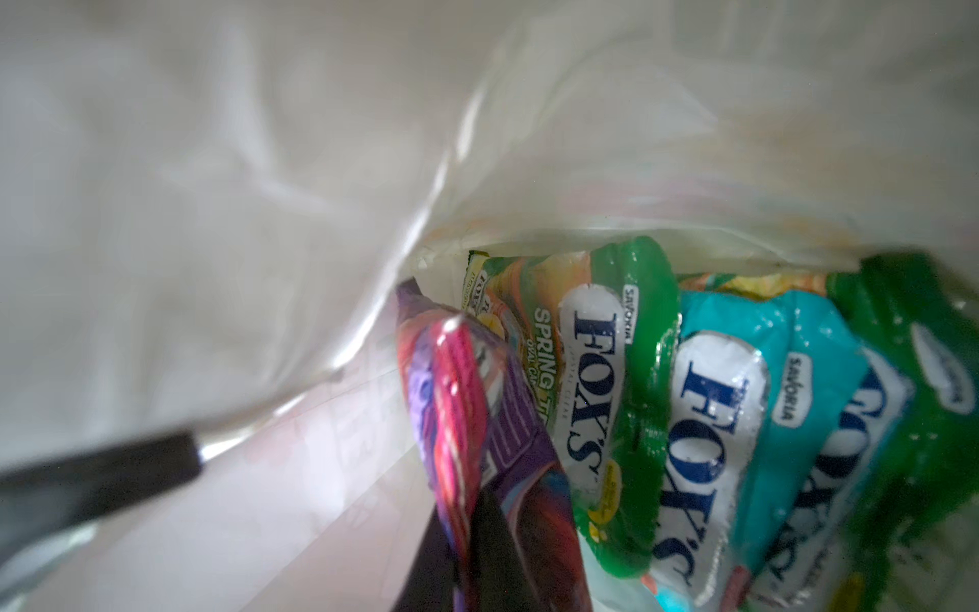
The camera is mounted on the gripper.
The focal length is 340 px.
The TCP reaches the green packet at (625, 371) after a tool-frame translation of 6.1 cm to the right, 0.9 cm up and 4.2 cm forward.
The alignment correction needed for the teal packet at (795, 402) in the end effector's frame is 10.5 cm to the right and 1.3 cm up.
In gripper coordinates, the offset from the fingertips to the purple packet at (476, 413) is 0.3 cm to the right, 3.2 cm up and 0.3 cm back.
